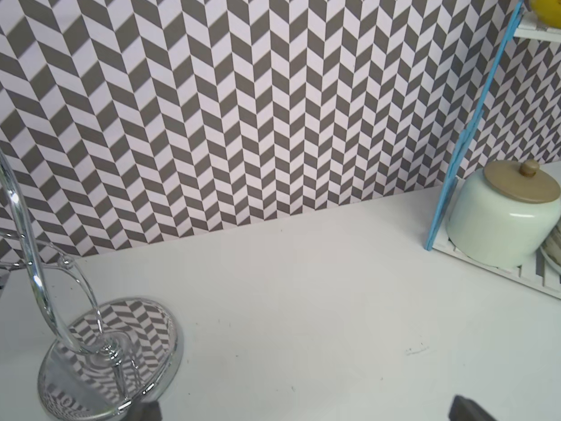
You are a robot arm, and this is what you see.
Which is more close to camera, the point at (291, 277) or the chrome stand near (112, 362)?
The chrome stand near (112, 362).
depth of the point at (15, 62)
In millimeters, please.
Roughly 350 millimeters.
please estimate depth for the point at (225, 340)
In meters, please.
Roughly 0.376 meters.
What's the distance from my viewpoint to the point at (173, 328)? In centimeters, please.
Roughly 37.0 centimeters.
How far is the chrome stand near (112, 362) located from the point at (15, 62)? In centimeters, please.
Roughly 32.4 centimeters.
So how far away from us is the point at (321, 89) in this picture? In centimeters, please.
Roughly 46.0 centimeters.
